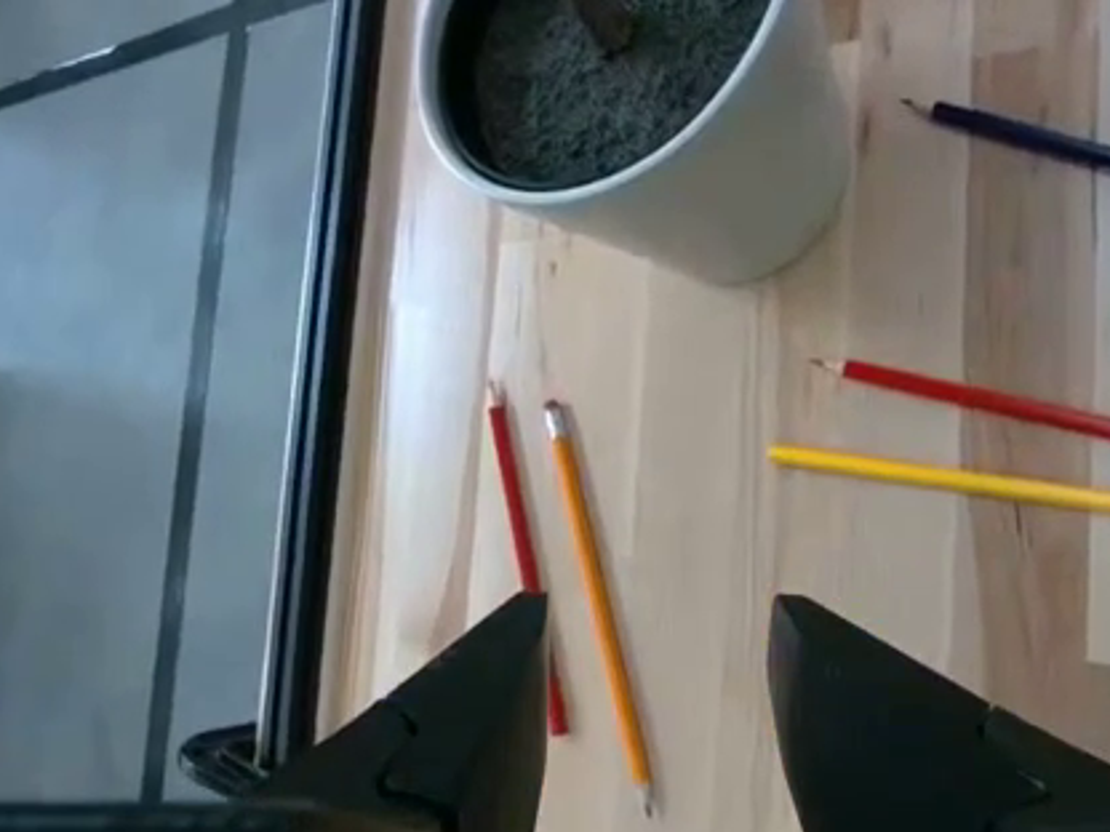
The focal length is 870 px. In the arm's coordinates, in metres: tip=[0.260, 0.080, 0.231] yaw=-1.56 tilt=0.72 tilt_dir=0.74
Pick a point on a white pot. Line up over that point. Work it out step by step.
White pot: at (724, 204)
Spot straight below the gripper: (961, 632)
Gap right in the picture ~ -0.051 m
Gap up in the picture ~ 0.140 m
Picture right, in the arm's axes = (cos(yaw), sin(yaw)) = (cos(-1.56), sin(-1.56)) = (0.011, -1.000)
Picture up, in the arm's axes = (-sin(yaw), cos(yaw)) = (1.000, 0.011)
Move = gap right * picture right + gap up * picture up = -0.051 * (0.011, -1.000) + 0.140 * (1.000, 0.011) = (0.139, 0.053) m
New position = tip + move = (0.260, 0.080) + (0.139, 0.053) = (0.399, 0.133) m
Distance to move = sqrt(0.139**2 + 0.053**2) = 0.149 m
Already lined up (within 0.02 m)? 0.149 >= 0.02, so no
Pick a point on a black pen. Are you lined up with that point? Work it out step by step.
Black pen: at (1020, 134)
Spot straight below the gripper: (961, 632)
Gap right in the picture ~ 0.034 m
Gap up in the picture ~ 0.185 m
Picture right, in the arm's axes = (cos(yaw), sin(yaw)) = (cos(-1.56), sin(-1.56)) = (0.011, -1.000)
Picture up, in the arm's axes = (-sin(yaw), cos(yaw)) = (1.000, 0.011)
Move = gap right * picture right + gap up * picture up = 0.034 * (0.011, -1.000) + 0.185 * (1.000, 0.011) = (0.185, -0.032) m
New position = tip + move = (0.260, 0.080) + (0.185, -0.032) = (0.445, 0.048) m
Distance to move = sqrt(0.185**2 + (-0.032)**2) = 0.188 m
Lined up (within 0.02 m)? 0.188 >= 0.02, so no
